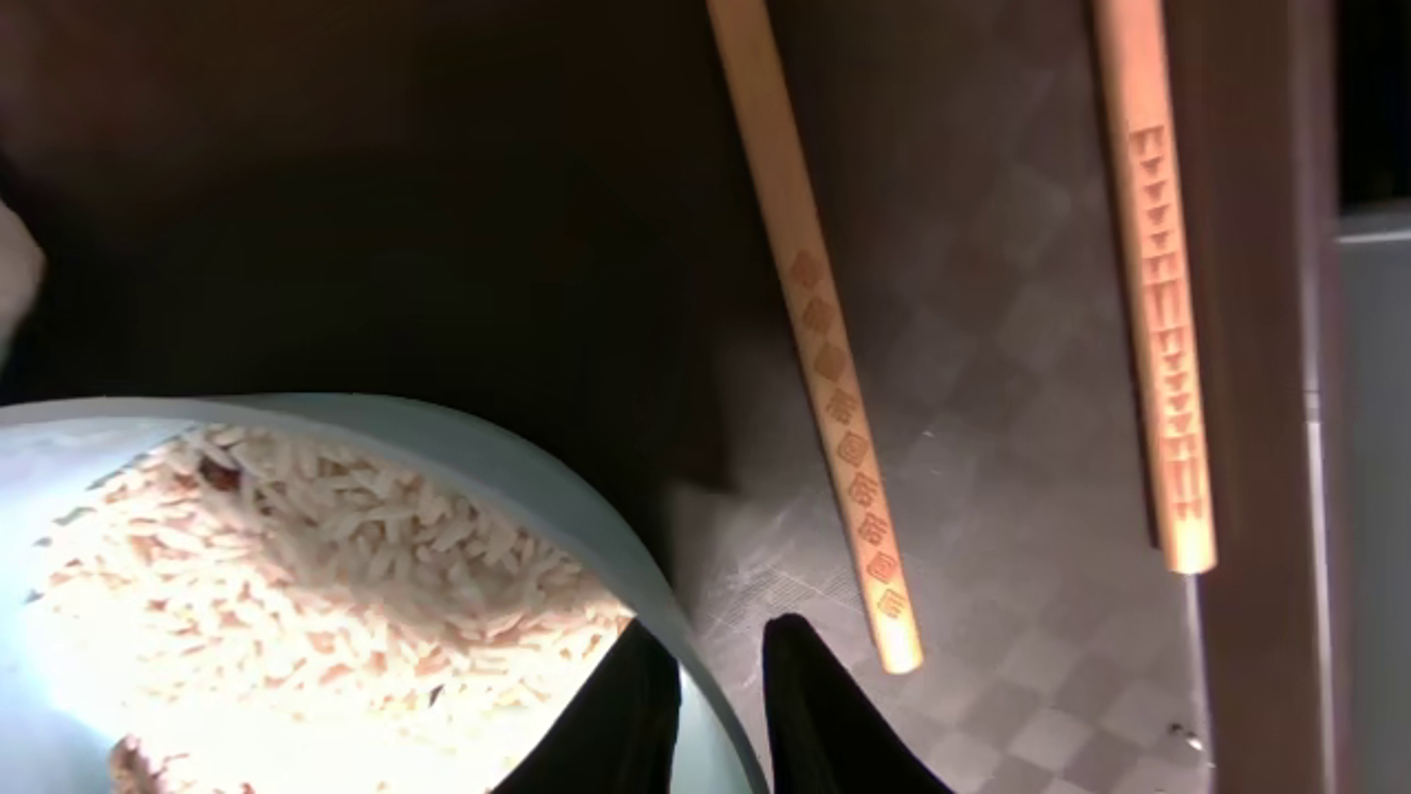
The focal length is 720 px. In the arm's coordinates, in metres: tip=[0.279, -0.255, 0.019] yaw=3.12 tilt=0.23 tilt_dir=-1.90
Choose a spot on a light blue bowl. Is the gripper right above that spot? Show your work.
Light blue bowl: pixel (521, 470)
Going straight down, the gripper lands at: (695, 568)
Offset right in the picture ≈ -0.025 m
Offset up in the picture ≈ 0.021 m
Picture right, in the arm's axes = (cos(yaw), sin(yaw)) = (cos(3.12), sin(3.12)) = (-1.000, 0.022)
Picture up, in the arm's axes = (-sin(yaw), cos(yaw)) = (-0.022, -1.000)
Move = offset right × picture right + offset up × picture up = -0.025 × (-1.000, 0.022) + 0.021 × (-0.022, -1.000) = (0.025, -0.022) m
Goal = tip + move = (0.279, -0.255) + (0.025, -0.022) = (0.304, -0.277) m
Distance to move = √(0.025² + (-0.022)²) = 0.033 m
Lined up (within 0.02 m)? 0.033 ≥ 0.02, so no
